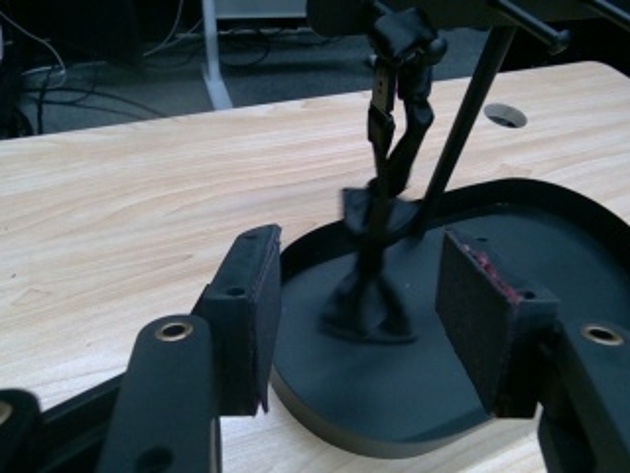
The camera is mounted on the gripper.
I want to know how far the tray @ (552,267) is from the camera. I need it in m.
0.331 m
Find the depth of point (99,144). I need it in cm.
37.6 cm
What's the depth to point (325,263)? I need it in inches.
12.3 in
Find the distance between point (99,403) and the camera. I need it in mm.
62 mm
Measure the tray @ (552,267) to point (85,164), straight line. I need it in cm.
38.8 cm
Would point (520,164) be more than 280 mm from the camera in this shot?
yep
